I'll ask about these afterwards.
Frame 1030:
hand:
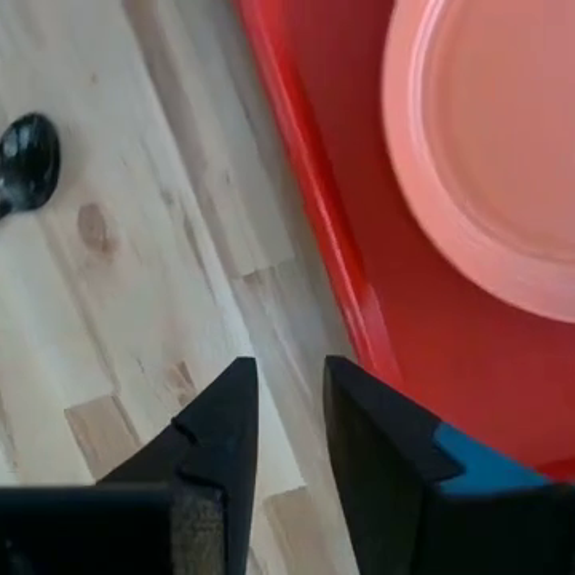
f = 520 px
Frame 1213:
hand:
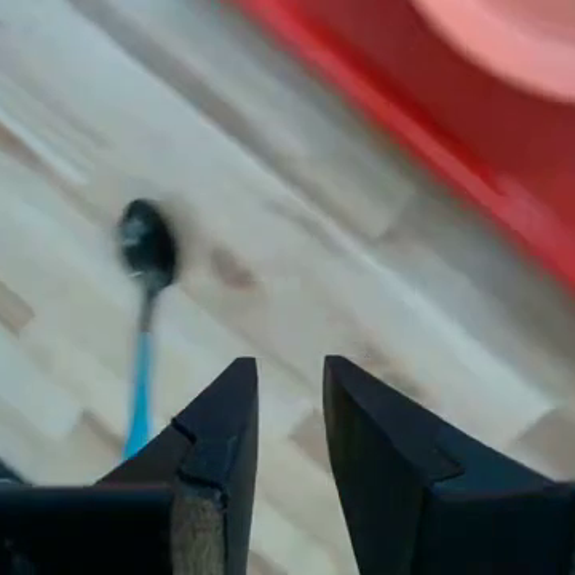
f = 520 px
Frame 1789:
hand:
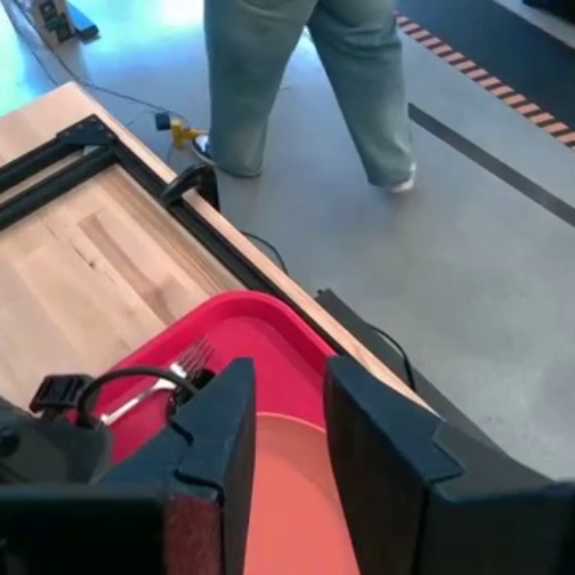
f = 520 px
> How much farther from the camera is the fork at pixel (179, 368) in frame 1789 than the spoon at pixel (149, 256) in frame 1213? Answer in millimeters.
206
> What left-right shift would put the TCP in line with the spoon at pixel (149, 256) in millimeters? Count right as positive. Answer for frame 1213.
-71
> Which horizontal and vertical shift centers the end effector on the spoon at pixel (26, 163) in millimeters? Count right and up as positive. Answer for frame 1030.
-135, +19
